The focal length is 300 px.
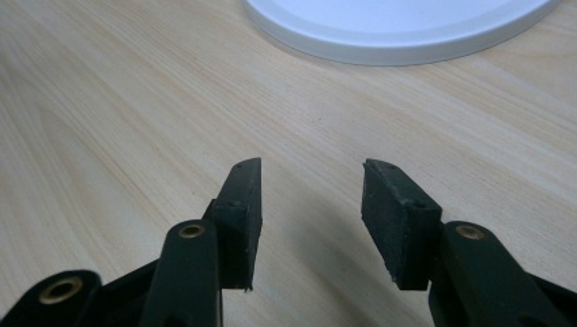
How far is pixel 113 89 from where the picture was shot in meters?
0.180

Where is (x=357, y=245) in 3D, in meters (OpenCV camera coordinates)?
(0.028, 0.033, 0.118)

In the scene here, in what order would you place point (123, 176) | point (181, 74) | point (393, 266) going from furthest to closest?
1. point (181, 74)
2. point (123, 176)
3. point (393, 266)

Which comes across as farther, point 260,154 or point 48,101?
point 48,101

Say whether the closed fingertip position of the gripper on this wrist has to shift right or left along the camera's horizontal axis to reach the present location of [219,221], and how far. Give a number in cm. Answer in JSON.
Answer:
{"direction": "left", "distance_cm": 2.5}

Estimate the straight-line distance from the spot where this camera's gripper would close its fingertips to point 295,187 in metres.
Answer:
0.022

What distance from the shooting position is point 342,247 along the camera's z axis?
119 millimetres

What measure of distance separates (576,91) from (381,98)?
3.25 inches

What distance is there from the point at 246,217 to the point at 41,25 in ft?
0.867

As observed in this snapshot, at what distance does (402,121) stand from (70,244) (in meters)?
0.167

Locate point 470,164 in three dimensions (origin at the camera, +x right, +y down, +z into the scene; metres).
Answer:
(0.077, 0.000, 0.124)

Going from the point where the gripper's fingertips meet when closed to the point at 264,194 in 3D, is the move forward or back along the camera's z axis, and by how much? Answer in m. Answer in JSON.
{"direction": "forward", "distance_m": 0.022}

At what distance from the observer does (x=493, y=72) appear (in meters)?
0.141

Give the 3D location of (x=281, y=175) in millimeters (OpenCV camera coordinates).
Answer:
(-3, 6, 137)

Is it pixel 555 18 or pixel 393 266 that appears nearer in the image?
pixel 393 266

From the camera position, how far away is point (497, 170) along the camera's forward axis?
121 millimetres

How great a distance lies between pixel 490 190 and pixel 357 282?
0.215 feet

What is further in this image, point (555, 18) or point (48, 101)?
point (48, 101)

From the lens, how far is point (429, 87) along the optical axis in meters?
0.143

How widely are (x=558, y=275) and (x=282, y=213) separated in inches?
4.00

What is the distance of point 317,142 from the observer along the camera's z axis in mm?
141

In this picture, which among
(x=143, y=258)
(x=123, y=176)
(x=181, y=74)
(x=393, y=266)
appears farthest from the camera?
(x=181, y=74)

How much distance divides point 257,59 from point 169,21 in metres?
0.079

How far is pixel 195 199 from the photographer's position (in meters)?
0.138

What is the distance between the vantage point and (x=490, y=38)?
0.467 ft

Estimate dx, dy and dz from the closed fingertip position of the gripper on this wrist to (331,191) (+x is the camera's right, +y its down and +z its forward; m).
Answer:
(0.010, 0.006, 0.017)

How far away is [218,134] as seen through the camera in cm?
15.3
